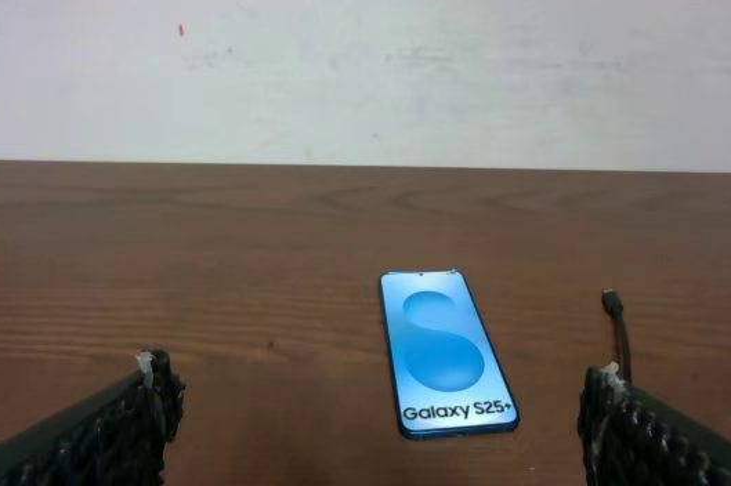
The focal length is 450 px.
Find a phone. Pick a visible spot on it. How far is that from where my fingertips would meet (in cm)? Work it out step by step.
Where the fingertips would meet: pixel (379, 396), depth ≈ 9.5 cm
Phone: pixel (455, 402), depth ≈ 28.1 cm
Ahead = object depth - fingertip depth = 28.1 - 9.5 = 18.6 cm
Right of the fingertips ≈ 4.6 cm
Down from the fingertips ≈ 6.9 cm
Straight-line distance = √(ahead² + right² + down²) = √(18.6² + 4.6² + 6.9²) = 20.4 cm
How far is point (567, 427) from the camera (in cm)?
27.6
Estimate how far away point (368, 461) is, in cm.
25.4
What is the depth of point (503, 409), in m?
0.276
